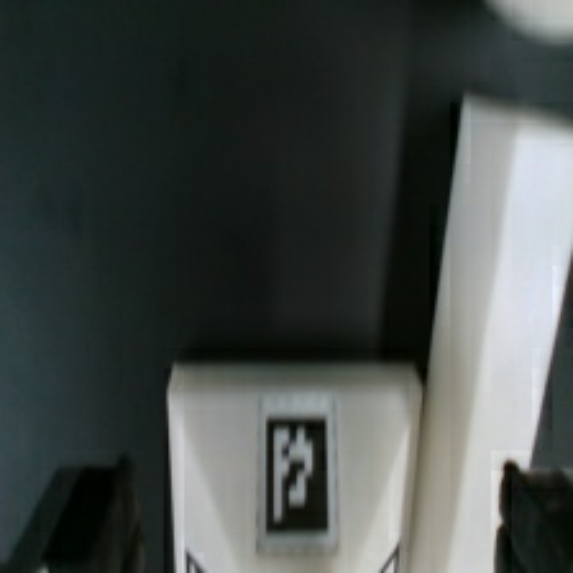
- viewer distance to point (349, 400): 13 cm
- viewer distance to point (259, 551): 13 cm
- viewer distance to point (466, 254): 12 cm
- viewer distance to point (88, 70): 12 cm
